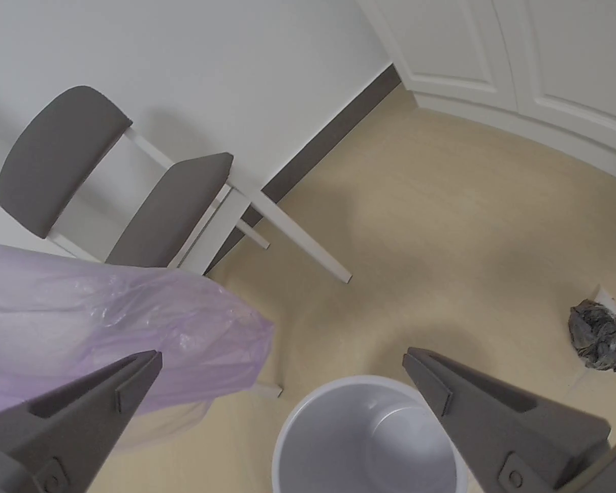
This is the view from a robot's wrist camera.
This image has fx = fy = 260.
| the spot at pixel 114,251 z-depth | 532 mm |
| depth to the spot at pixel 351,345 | 576 mm |
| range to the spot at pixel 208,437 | 641 mm |
